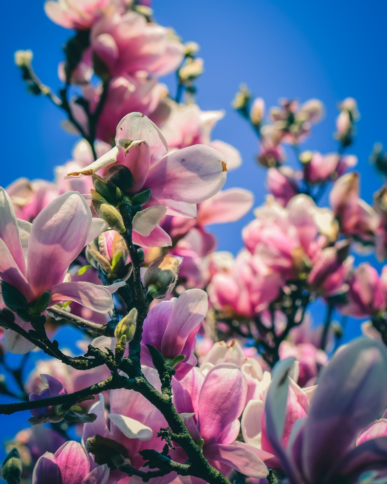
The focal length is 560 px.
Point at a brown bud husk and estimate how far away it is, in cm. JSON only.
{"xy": [162, 276], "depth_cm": 40.7}
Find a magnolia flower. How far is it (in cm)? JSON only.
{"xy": [160, 175], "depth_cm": 40.8}
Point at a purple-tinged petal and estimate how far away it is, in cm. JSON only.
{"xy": [279, 412], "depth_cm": 32.7}
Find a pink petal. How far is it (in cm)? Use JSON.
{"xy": [57, 240], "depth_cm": 36.5}
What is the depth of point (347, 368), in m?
0.318
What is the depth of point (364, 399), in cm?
31.8
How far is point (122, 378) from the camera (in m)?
0.363
